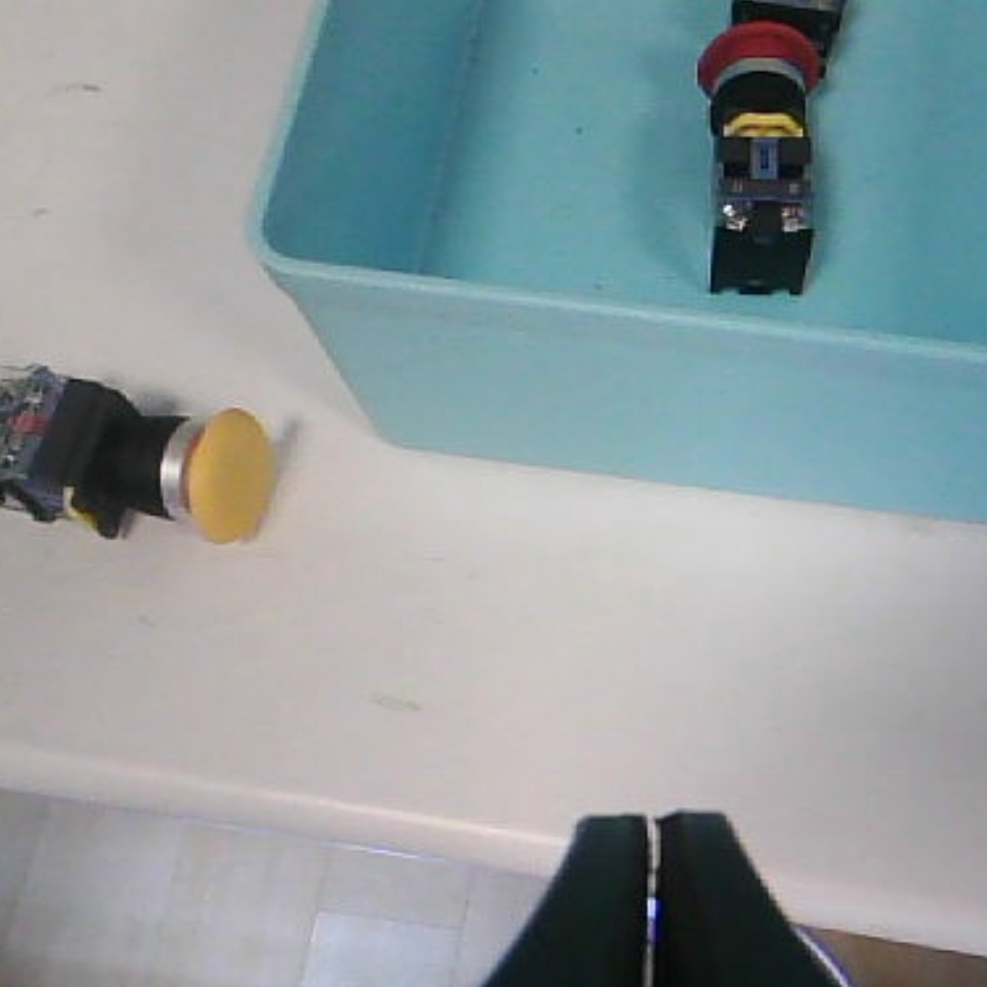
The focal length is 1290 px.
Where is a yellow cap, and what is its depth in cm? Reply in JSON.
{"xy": [230, 461], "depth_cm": 35.7}
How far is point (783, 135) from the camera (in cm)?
38.2
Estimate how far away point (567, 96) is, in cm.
43.5
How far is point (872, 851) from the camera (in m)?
0.348
